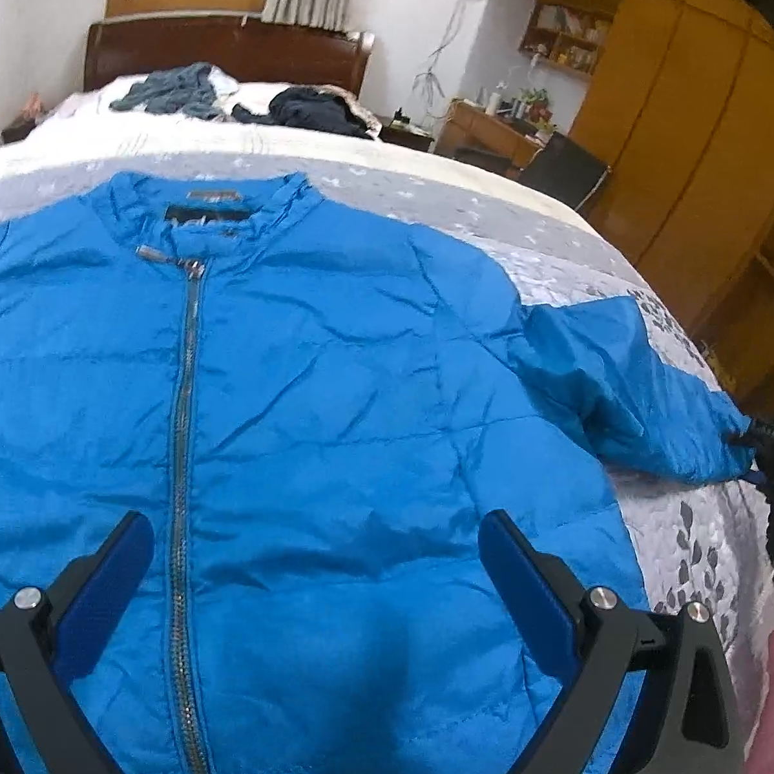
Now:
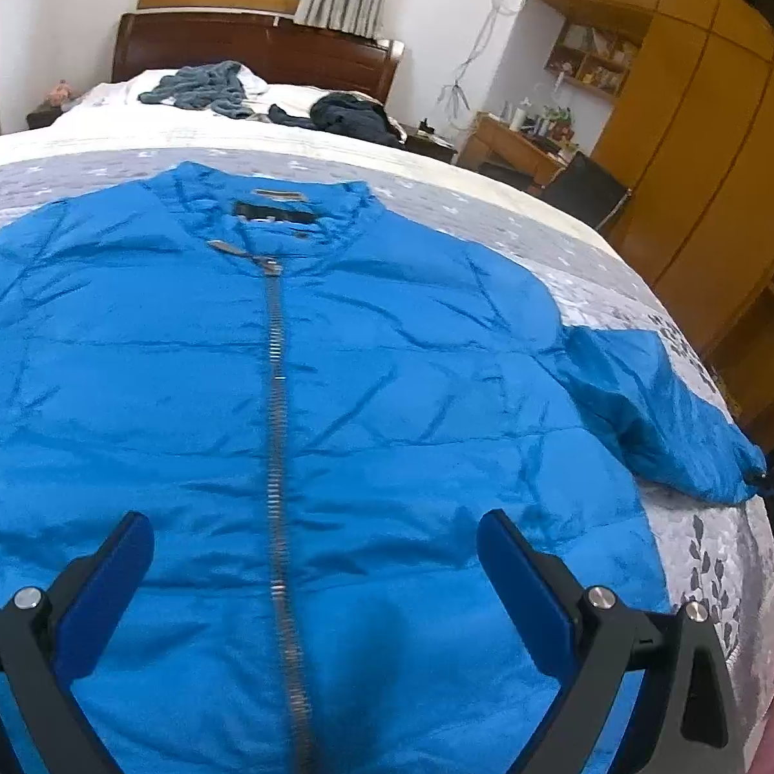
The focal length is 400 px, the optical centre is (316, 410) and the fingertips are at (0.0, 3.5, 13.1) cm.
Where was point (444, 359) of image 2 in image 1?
[373, 352]
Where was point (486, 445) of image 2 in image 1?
[415, 443]
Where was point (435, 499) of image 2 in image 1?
[346, 505]
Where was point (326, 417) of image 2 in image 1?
[232, 421]
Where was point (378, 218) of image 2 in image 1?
[313, 208]
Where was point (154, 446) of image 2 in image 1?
[65, 458]
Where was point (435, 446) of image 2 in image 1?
[353, 447]
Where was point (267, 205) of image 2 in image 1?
[199, 206]
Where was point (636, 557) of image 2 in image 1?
[600, 558]
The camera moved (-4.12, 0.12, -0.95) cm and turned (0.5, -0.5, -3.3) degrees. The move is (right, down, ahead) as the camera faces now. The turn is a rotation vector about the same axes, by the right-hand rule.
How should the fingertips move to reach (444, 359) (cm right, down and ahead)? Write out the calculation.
Match in image 1: (373, 352)
Lens distortion: too large to triangulate
Estimated depth ≈ 22.7 cm
Right of the camera ≈ 7.6 cm
Down from the camera ≈ -3.0 cm
From the fingertips = (right, down, depth) - fingertips = (7.6, -3.0, 22.7) - (0.0, 3.5, 13.1) = (7.6, -6.5, 9.6) cm
Would the fingertips close on that exact spot? no
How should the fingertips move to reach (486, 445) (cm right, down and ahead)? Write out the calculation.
Match in image 1: (415, 443)
Lens distortion: too large to triangulate
Estimated depth ≈ 19.3 cm
Right of the camera ≈ 8.8 cm
Down from the camera ≈ 1.8 cm
From the fingertips = (right, down, depth) - fingertips = (8.8, 1.8, 19.3) - (0.0, 3.5, 13.1) = (8.8, -1.7, 6.2) cm
Would the fingertips close on that exact spot? no
